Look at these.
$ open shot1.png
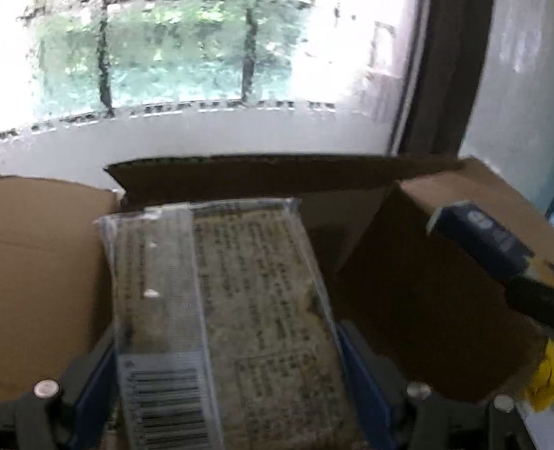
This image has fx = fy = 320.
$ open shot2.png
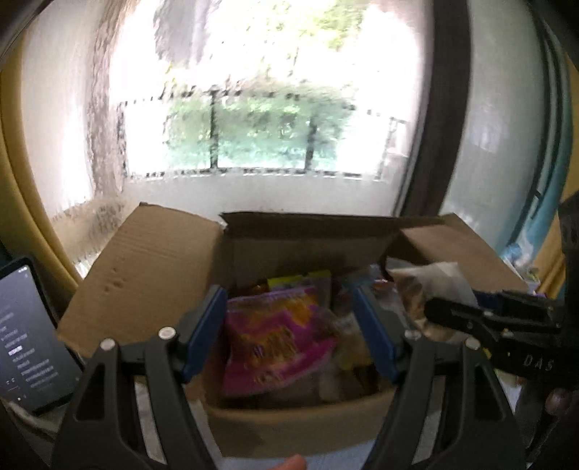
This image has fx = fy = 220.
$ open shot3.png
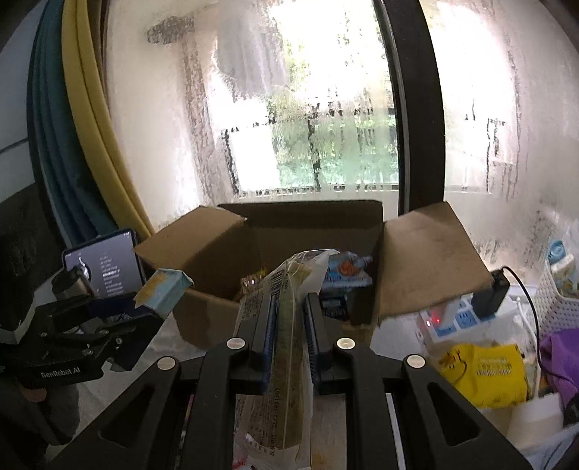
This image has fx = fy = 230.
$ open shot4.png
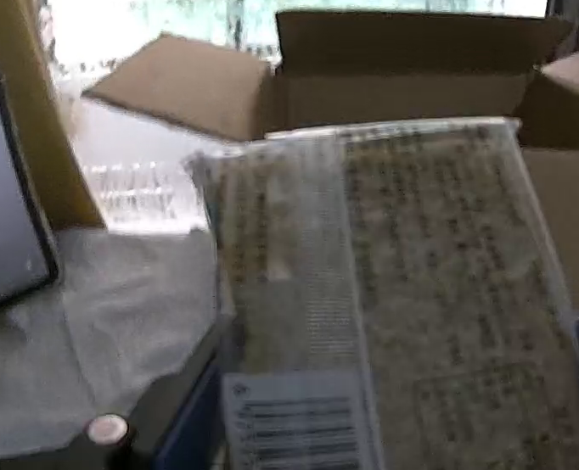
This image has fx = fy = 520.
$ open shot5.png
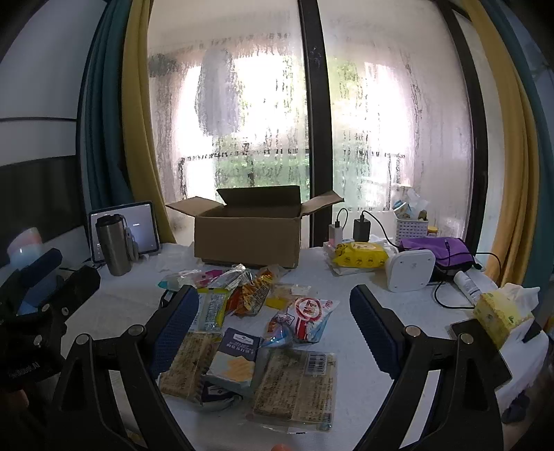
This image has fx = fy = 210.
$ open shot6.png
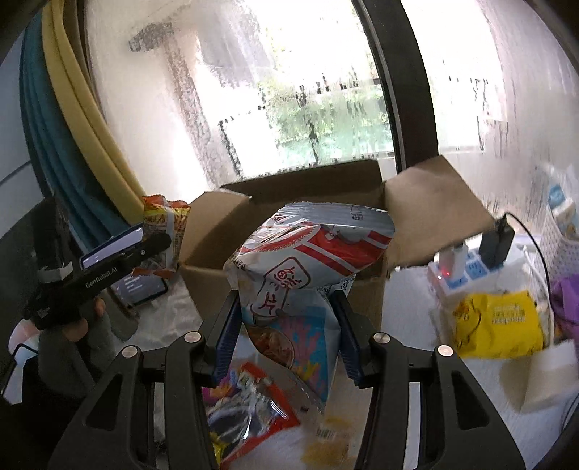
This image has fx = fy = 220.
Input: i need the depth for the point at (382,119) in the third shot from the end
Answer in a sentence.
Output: That's 0.504 meters.
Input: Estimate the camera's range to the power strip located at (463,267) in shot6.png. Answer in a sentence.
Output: The depth is 0.234 meters.
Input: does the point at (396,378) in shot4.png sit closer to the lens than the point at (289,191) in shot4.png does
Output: yes
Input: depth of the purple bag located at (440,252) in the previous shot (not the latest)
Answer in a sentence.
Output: It's roughly 0.398 meters from the lens.
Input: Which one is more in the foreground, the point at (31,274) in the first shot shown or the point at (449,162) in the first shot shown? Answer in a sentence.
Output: The point at (31,274) in the first shot shown is nearer the lens.
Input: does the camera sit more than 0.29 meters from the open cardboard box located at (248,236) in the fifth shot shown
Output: yes
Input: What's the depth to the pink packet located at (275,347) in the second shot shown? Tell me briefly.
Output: Approximately 0.169 meters.
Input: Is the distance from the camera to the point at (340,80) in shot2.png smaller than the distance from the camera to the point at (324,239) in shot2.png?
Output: yes
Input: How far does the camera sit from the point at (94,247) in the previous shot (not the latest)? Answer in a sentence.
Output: It's about 0.488 meters away.
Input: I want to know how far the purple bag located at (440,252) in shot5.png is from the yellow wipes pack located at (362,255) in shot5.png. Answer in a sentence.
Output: My estimate is 0.209 meters.
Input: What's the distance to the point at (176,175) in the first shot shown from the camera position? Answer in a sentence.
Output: Its depth is about 0.171 meters.
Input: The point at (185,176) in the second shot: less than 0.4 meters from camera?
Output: yes
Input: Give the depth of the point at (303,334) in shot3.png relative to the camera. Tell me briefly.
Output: Somewhere near 0.103 meters.
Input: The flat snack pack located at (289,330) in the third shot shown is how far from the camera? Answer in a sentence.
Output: I'd say 0.103 meters.
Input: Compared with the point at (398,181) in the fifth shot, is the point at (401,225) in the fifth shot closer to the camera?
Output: yes
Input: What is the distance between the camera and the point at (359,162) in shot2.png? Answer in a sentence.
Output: The point at (359,162) in shot2.png sits about 0.307 meters away.
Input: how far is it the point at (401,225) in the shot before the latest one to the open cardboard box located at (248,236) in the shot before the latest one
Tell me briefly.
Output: About 0.406 meters, straight-line.
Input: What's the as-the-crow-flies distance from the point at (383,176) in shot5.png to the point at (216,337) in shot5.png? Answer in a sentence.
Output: My estimate is 0.713 meters.
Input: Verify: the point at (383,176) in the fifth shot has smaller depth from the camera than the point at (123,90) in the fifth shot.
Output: no
